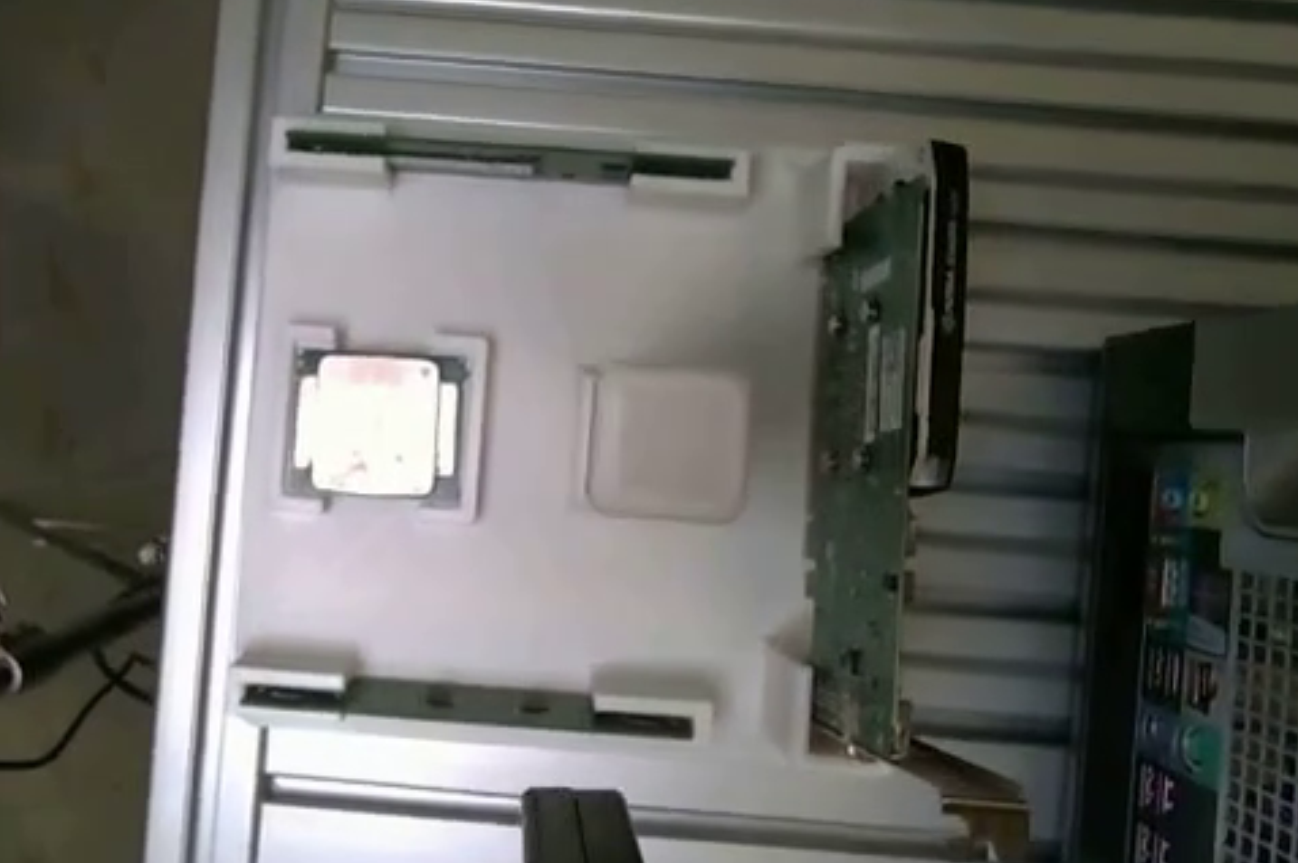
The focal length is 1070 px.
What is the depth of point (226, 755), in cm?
34.4
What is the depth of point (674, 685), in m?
0.336
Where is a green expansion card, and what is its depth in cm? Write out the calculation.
Location: (886, 413)
Edge pixels: (868, 752), (898, 180)
Apparent size = sqrt((898 - 868)**2 + (752 - 180)**2) = 573 px
Real size ~ 14.9 cm
Depth = focal length * real size / apparent size = 1070 * 14.9 / 573 = 27.8 cm
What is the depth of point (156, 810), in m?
0.344
